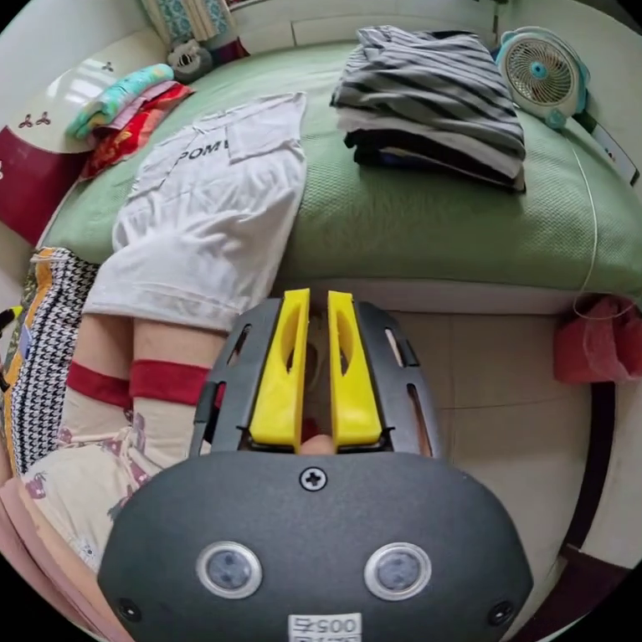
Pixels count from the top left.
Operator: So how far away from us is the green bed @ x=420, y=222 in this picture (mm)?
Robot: 296 mm
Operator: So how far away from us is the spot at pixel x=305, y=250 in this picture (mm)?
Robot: 359 mm
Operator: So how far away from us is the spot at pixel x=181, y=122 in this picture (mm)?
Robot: 579 mm
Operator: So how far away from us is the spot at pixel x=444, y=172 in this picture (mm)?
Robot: 277 mm
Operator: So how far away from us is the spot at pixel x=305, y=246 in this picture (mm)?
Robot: 354 mm
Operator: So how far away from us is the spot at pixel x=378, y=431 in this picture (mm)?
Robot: 63 mm
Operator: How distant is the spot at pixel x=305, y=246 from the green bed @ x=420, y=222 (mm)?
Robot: 178 mm
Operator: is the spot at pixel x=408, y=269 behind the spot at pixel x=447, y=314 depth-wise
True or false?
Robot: false
